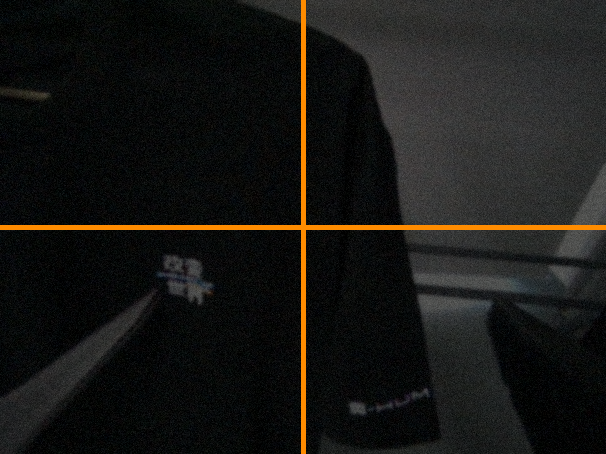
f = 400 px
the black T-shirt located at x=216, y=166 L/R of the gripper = left
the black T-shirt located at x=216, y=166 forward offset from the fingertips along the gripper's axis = 164 mm
